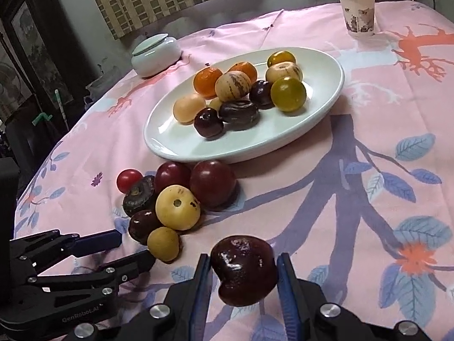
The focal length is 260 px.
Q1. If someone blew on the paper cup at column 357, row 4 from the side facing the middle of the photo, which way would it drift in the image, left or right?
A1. Right.

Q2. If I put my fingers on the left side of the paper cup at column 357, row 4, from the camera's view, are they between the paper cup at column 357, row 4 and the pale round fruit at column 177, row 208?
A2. Yes.

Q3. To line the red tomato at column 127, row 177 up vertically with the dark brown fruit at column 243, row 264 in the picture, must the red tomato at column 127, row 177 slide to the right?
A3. Yes.

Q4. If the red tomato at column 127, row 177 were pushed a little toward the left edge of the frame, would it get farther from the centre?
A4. Yes.

